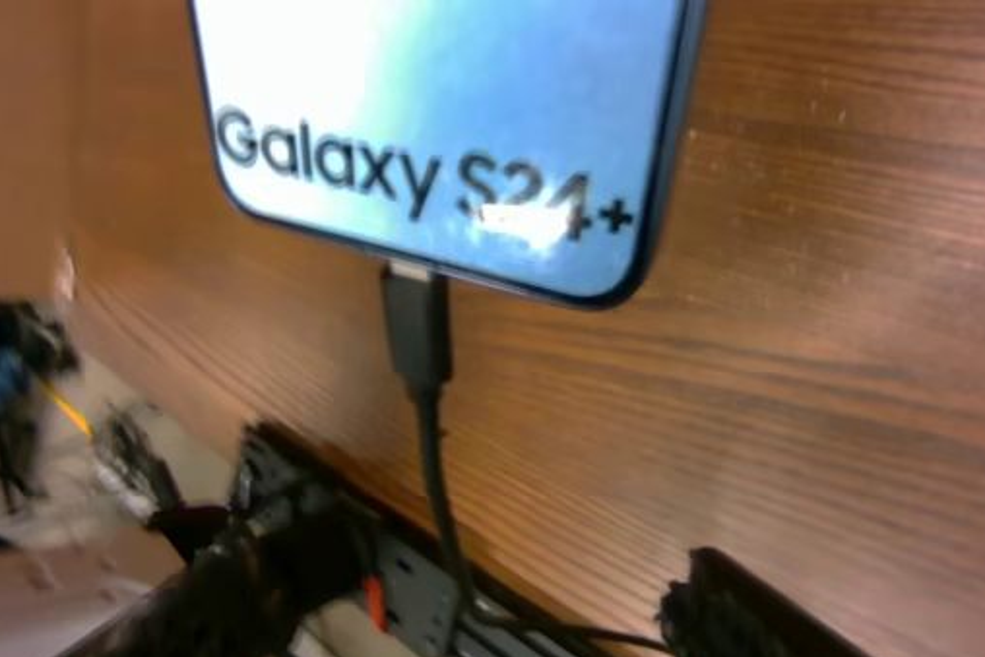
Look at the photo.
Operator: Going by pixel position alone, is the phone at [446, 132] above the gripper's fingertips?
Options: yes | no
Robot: yes
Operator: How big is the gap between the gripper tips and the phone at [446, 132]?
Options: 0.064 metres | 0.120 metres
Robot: 0.064 metres
